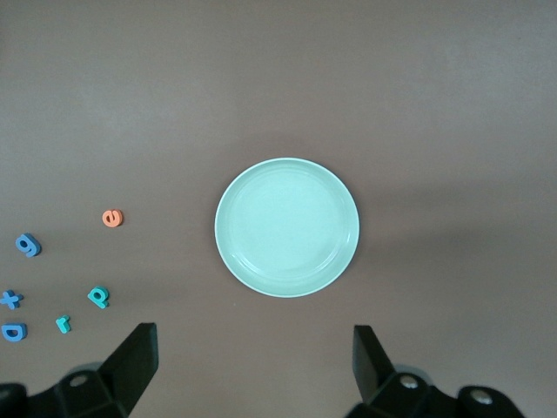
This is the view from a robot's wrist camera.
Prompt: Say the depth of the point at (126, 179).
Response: 47.9 centimeters.

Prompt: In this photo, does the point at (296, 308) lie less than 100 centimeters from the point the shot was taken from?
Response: Yes.

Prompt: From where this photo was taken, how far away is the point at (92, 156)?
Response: 47.4 centimeters.

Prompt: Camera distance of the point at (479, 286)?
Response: 50.0 centimeters.

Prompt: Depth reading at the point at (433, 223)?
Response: 48.3 centimeters.

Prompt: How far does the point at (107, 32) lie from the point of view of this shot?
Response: 44.0 centimeters.

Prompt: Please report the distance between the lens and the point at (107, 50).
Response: 44.5 centimeters.

